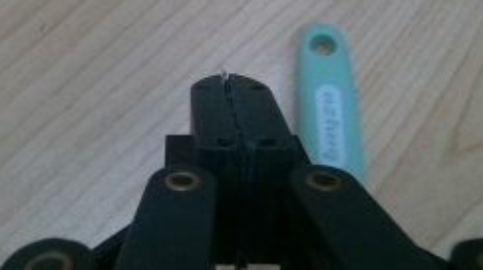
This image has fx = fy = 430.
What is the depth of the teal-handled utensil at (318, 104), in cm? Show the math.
Actual size ≈ 1.8 cm
Edge pixels: (295, 107), (357, 101)
Size in the image = √((357 − 295)² + (107 − 101)²) = 62 px
Distance = focal length × actual size ÷ size in the image = 430 × 1.8 ÷ 62 = 12.5 cm
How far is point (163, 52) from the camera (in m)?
0.145
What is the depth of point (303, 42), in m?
0.138
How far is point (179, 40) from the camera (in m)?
0.146
